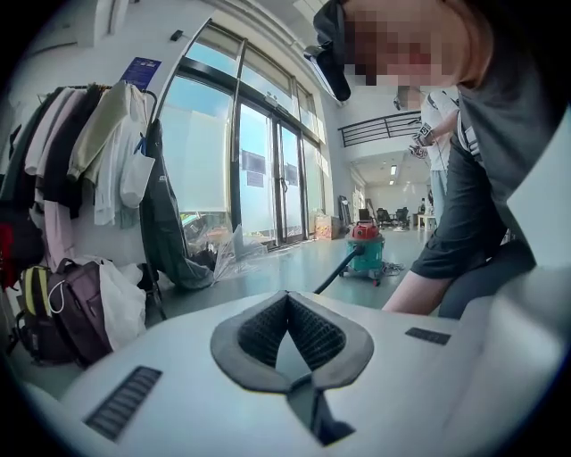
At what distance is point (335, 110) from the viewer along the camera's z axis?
4118mm

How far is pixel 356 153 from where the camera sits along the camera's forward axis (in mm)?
4013

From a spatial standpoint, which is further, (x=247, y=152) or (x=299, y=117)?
(x=299, y=117)

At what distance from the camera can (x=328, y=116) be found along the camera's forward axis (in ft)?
11.977

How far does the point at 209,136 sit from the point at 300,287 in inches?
80.49

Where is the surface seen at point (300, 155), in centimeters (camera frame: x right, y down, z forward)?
(29.2, -161.0, 287.6)

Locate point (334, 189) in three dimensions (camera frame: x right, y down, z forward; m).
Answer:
(1.315, -1.022, 3.615)

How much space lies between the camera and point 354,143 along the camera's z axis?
4077 mm

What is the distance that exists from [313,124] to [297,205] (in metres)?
2.771

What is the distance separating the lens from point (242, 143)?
1760mm

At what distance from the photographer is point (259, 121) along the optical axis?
197.9 centimetres

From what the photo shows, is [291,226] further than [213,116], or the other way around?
[291,226]

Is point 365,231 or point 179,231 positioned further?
point 365,231

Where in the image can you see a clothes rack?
[90, 151]

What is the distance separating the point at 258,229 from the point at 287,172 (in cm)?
131.9

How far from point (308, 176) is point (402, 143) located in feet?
11.038

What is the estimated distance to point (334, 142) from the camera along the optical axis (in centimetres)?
378.0

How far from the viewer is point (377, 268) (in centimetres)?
94.7
